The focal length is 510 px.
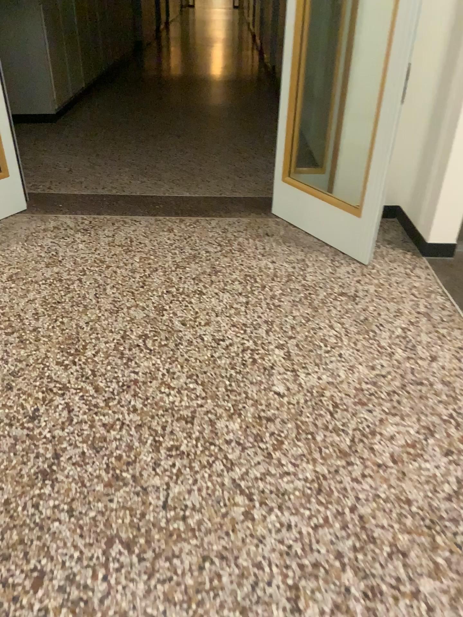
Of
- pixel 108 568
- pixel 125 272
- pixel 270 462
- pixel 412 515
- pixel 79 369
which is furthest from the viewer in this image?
pixel 125 272

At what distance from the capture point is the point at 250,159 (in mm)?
4617

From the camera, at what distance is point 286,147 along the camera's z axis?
3.32 metres

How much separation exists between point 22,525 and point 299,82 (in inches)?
108

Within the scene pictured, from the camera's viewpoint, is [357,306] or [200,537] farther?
[357,306]

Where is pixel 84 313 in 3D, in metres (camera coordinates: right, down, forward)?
(-0.72, 0.06, 2.52)

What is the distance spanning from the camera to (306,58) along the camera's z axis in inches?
132

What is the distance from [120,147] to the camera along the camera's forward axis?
4.93m

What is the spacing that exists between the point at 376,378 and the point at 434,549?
76 cm

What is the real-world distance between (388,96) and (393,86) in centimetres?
5

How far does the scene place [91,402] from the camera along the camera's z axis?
2.01 m

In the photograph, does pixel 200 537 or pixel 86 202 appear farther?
pixel 86 202

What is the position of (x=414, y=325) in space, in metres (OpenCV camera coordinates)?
(0.90, 0.11, 2.49)

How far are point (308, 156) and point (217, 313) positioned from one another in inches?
68.1

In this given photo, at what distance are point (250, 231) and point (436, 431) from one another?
185 cm

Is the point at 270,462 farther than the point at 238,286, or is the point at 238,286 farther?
the point at 238,286

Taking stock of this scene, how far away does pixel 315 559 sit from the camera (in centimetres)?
149

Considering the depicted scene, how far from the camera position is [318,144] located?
3621 millimetres

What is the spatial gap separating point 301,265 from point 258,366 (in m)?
0.97

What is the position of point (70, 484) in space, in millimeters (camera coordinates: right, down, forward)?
(-530, 603, 1688)

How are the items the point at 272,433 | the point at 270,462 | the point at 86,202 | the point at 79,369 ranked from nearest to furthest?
the point at 270,462, the point at 272,433, the point at 79,369, the point at 86,202

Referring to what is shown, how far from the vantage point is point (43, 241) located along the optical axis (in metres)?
3.20

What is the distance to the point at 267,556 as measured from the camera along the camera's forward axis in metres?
1.49
